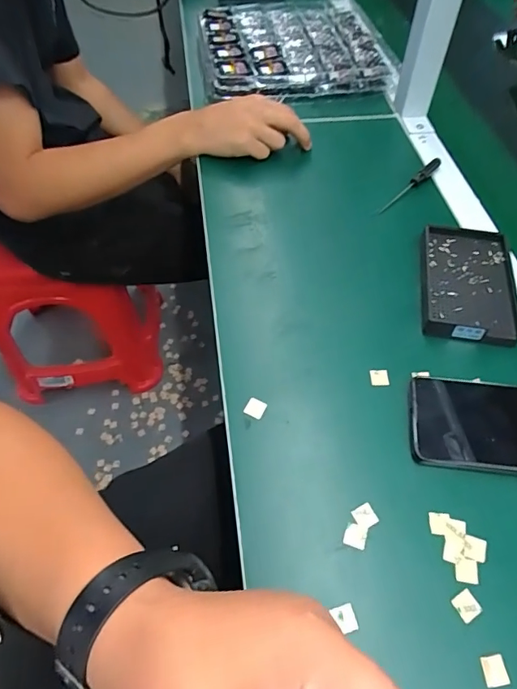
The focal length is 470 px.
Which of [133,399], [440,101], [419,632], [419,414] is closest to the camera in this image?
[419,632]

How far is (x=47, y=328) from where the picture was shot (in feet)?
4.543

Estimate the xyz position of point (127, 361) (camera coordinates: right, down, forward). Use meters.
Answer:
(-0.306, 0.037, 1.136)

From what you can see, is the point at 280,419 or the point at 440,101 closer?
the point at 280,419

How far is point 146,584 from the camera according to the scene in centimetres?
23.0

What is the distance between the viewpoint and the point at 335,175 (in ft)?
1.919

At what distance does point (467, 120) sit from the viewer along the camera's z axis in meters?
0.977

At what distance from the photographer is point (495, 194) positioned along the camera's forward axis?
3.396 feet

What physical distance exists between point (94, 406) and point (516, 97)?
4.965 feet

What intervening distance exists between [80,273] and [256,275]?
0.495 m

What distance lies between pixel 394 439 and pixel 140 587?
0.770 ft

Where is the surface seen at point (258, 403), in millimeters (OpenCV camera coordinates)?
(1, 50, 409)

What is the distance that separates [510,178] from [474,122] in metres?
0.155

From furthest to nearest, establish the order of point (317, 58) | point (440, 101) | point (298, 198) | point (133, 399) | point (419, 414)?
point (133, 399)
point (440, 101)
point (317, 58)
point (298, 198)
point (419, 414)

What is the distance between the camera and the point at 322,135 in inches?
24.84

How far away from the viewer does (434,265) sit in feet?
1.568

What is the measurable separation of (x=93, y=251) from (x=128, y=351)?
344mm

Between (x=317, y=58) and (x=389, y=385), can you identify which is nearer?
(x=389, y=385)

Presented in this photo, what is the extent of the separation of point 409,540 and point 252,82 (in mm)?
618

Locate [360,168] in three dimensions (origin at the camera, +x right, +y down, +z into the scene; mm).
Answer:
(135, -233, 593)

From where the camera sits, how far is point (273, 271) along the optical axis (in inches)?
19.52

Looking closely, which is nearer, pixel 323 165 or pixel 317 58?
pixel 323 165

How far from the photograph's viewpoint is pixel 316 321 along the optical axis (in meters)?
0.461
